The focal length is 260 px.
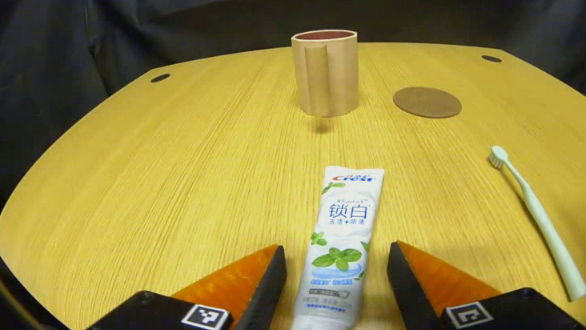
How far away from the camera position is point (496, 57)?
0.430m

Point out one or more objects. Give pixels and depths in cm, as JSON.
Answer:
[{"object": "cup", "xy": [326, 72], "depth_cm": 22.7}, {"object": "desktop", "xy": [165, 175], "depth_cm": 24.5}, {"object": "coaster", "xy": [426, 101], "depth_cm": 29.0}]

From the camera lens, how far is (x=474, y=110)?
26.0cm

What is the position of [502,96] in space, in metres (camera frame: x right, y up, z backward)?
(0.319, 0.117, -0.283)

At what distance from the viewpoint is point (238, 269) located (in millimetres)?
123

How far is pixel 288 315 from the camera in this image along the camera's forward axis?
12.8 centimetres

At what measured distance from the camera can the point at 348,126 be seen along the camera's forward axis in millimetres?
267

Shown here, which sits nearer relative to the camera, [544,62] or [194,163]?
[194,163]

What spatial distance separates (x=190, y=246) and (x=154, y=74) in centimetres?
63.4

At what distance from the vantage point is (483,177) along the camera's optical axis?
0.176m

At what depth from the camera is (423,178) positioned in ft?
0.625

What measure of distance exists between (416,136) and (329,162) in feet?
0.319

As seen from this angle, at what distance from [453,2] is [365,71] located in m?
0.380

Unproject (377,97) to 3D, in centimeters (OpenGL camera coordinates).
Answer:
(11.0, 10.2, -31.4)

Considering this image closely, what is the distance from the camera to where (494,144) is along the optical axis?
20.3 centimetres

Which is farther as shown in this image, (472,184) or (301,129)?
(301,129)

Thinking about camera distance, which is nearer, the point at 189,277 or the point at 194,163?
the point at 189,277

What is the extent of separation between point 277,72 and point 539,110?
1.499 ft
